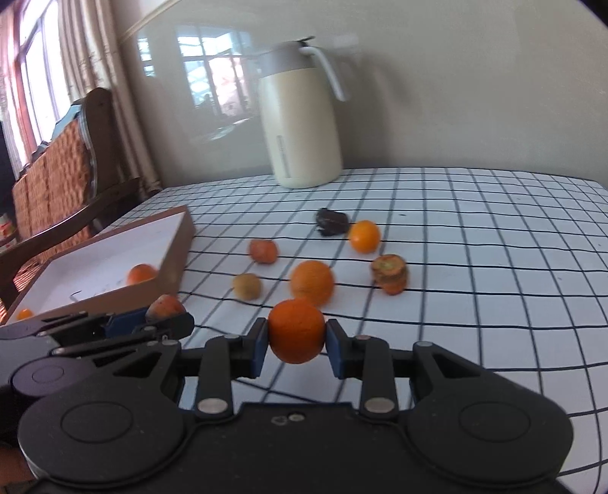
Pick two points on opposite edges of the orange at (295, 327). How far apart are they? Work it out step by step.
Real span: about 3.1 cm
Edges: (295, 298), (297, 363)
Span in pixels = sqrt((297 - 295)^2 + (363 - 298)^2) = 65 px
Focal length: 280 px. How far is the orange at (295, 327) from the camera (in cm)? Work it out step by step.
Depth = focal length * real span / span in pixels = 280 * 3.1 / 65 = 13.4 cm
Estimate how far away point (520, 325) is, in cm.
16.6
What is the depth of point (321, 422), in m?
0.05
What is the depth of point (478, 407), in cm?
4.9
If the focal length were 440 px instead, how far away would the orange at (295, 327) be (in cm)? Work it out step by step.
Depth = focal length * real span / span in pixels = 440 * 3.1 / 65 = 21.0 cm
